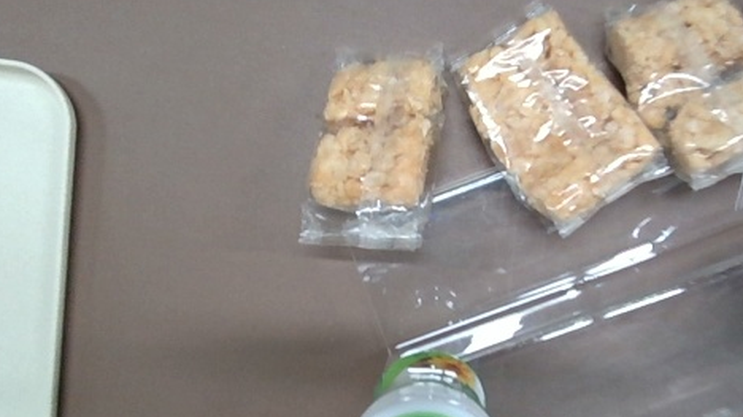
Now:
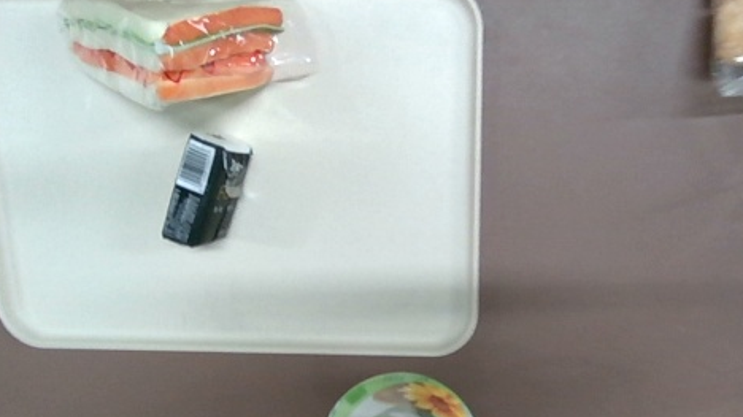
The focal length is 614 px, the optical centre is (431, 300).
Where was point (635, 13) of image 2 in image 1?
[255, 134]
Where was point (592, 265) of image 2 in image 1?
[196, 412]
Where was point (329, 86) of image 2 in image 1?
out of view
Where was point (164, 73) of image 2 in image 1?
out of view
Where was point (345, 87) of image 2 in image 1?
out of view
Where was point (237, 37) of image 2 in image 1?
out of view
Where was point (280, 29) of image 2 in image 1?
out of view
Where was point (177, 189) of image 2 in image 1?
out of view
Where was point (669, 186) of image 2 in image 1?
[286, 332]
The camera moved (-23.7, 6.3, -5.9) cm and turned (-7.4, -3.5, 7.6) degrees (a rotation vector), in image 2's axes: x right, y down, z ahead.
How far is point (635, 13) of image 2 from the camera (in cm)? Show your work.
In image 1: (255, 134)
Lens distortion: small
Without the rotation = (255, 134) rotated by (7.4, 3.5, -7.6) degrees = (262, 73)
Parallax in x = 262 - 635 = -373 px
Pixels from centre = 262 - 431 = -169 px
Depth = (focal length × move right - pixels from centre × move ahead) / parallax = (614 × (-23.7) - (-169) × (-5.9)) / (-373) = (-14551.8 - 997.1) / (-373) = -15548.9 / (-373) = 41.7 cm
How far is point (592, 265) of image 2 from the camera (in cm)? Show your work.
In image 1: (196, 412)
Lens distortion: small
Without the rotation = (196, 412) rotated by (7.4, 3.5, -7.6) degrees = (253, 357)
Parallax in x = 253 - 592 = -339 px
Pixels from centre = 253 - 431 = -178 px
Depth = (focal length × move right - pixels from centre × move ahead) / parallax = (614 × (-23.7) - (-178) × (-5.9)) / (-339) = (-14551.8 - 1050.2) / (-339) = -15602 / (-339) = 46.0 cm
